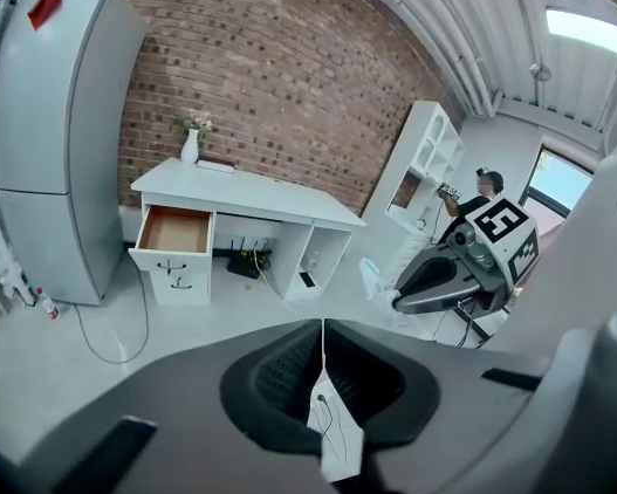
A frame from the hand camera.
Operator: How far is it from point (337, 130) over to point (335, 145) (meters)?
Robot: 0.140m
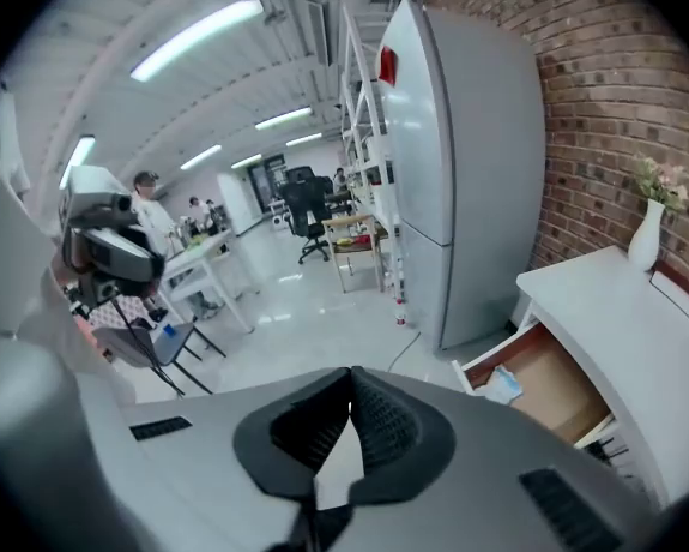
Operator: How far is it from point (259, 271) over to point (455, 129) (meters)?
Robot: 2.902m
